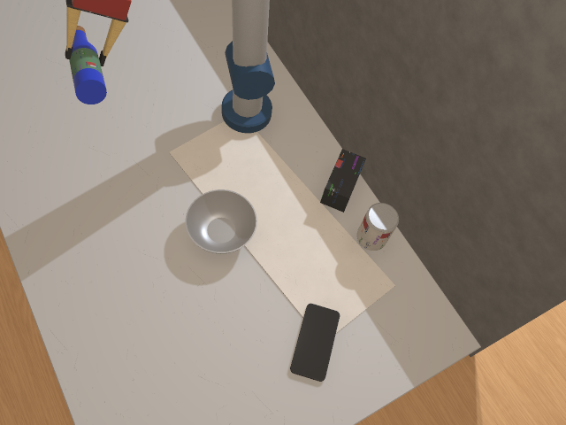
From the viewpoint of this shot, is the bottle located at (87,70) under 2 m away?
Yes

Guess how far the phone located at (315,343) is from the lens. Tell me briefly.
Looks like 1.20 m.

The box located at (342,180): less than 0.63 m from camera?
No

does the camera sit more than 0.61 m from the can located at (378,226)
Yes

